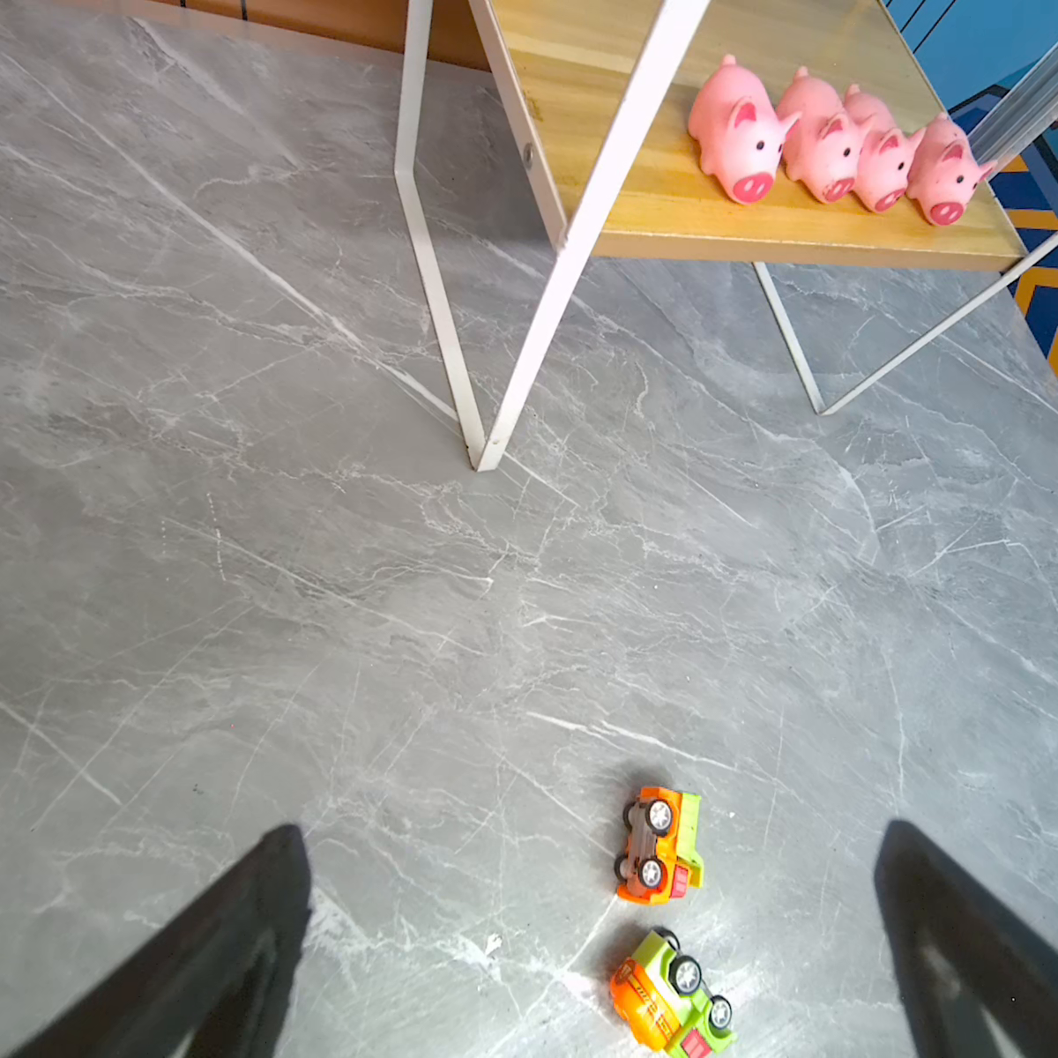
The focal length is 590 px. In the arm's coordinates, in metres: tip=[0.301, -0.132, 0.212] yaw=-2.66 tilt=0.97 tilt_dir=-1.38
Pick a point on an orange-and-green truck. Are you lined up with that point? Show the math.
Orange-and-green truck: pixel (679, 1019)
Going straight down, the gripper lands at: (420, 833)
Error right in the picture: about 0.114 m
Error up in the picture: about -0.069 m
Picture right, in the arm's axes = (cos(yaw), sin(yaw)) = (cos(-2.66), sin(-2.66)) = (-0.886, -0.463)
Picture up, in the arm's axes = (-sin(yaw), cos(yaw)) = (0.463, -0.886)
Move = error right * picture right + error up * picture up = 0.114 * (-0.886, -0.463) + (-0.069) * (0.463, -0.886) = (-0.133, 0.008) m
Goal = tip + move = (0.301, -0.132) + (-0.133, 0.008) = (0.168, -0.124) m
Distance to move = sqrt((-0.133)^2 + 0.008^2) = 0.133 m
Lined up (within 0.02 m)? 0.133 >= 0.02, so no
